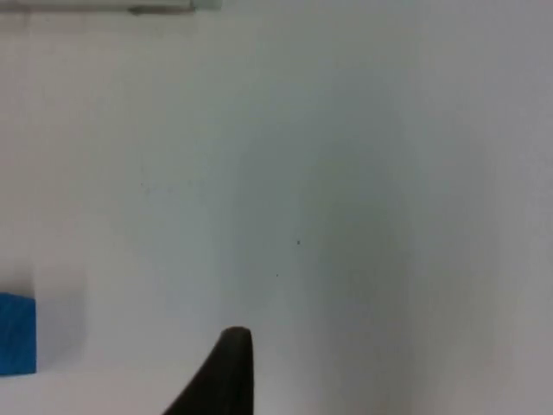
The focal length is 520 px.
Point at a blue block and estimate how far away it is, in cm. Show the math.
Position in the image: (16, 333)
Edges: (18, 295), (18, 374)
Size in pixels = 374 - 295 = 79 px
Real size ≈ 4.9 cm
Distance = focal length * real size / size in pixels = 520 * 4.9 / 79 = 32.3 cm
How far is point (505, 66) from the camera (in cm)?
39.6
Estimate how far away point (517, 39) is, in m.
0.401
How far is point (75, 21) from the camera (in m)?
0.420
